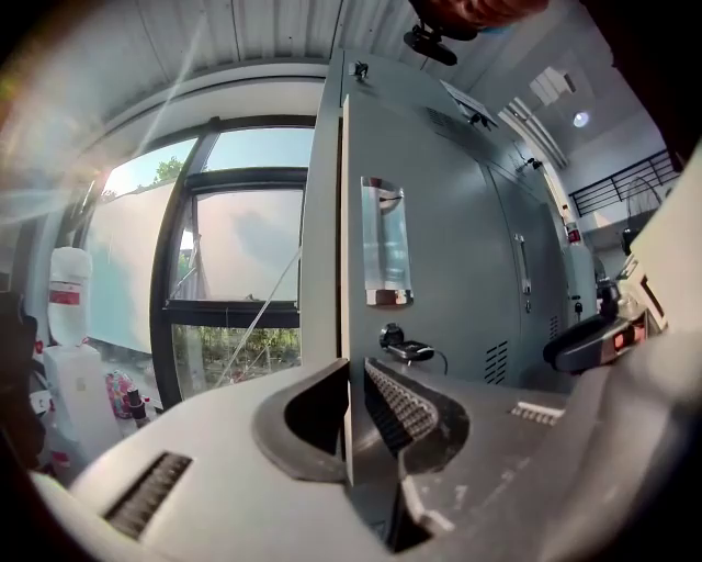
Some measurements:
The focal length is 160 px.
In terms of distance to the camera, between the locker door located at <449, 220> and the chrome recessed handle located at <387, 242> the larger belongs to the locker door.
In terms of distance to the camera, between the point at <332, 299> and the point at <229, 245> the larger belongs to the point at <229, 245>.
In terms of distance to the camera, between the point at <487, 218> and the point at <236, 197> the larger belongs to the point at <236, 197>.
